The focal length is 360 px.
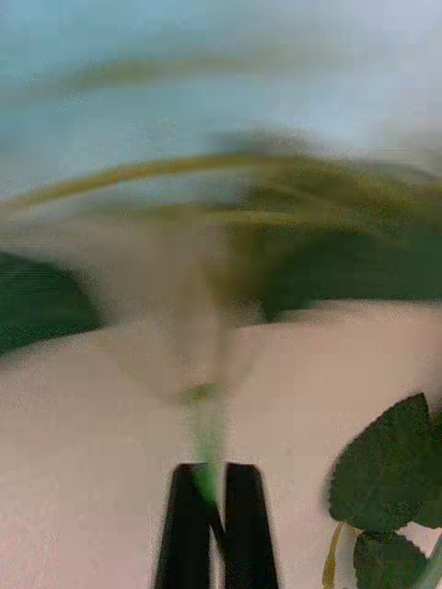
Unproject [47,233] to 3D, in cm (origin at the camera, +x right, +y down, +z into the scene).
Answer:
(-4.4, -1.6, 9.3)

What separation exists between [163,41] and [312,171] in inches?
2.16

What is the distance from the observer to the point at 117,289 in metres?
0.101

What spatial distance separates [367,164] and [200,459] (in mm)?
112

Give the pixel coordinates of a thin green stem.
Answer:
(208,461)

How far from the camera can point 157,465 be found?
0.377 feet

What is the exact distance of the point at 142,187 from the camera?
98mm

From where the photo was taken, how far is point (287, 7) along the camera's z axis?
10.0 centimetres

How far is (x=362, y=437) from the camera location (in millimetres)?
139

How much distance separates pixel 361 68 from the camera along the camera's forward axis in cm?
11.1

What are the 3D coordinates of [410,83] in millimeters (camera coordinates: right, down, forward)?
(63, -70, 117)

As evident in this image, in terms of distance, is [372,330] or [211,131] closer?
[211,131]

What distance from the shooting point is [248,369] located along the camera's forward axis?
0.119 meters

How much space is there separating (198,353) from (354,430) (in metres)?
0.072

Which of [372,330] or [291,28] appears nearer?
[291,28]

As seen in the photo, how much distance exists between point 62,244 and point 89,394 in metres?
0.043

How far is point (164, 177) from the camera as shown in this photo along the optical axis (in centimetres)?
9.9
